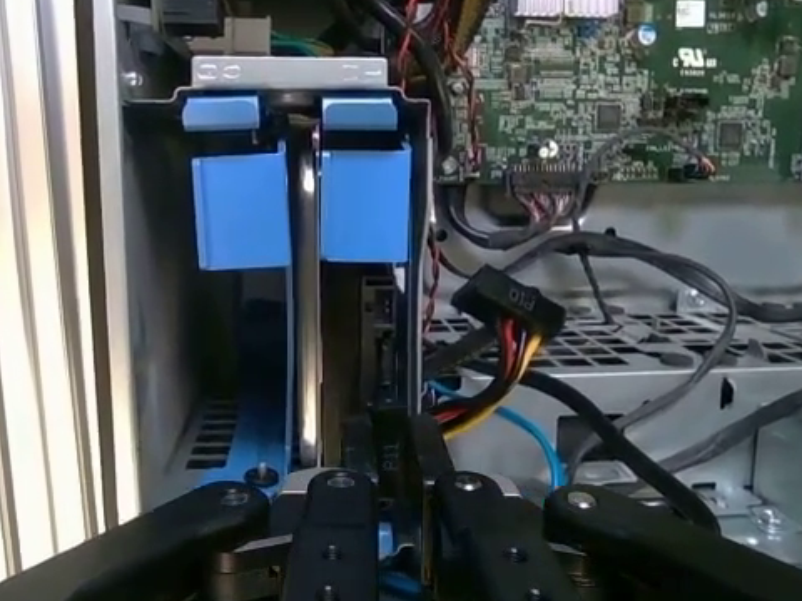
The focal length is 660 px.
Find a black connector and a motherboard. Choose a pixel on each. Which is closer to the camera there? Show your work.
Black connector: at (492, 296), depth ≈ 16.2 cm
Motherboard: at (729, 57), depth ≈ 29.6 cm
Compare the depths: 16.2 < 29.6
Answer: black connector
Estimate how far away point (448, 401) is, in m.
0.20
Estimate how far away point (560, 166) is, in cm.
29.7
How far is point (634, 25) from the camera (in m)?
0.29
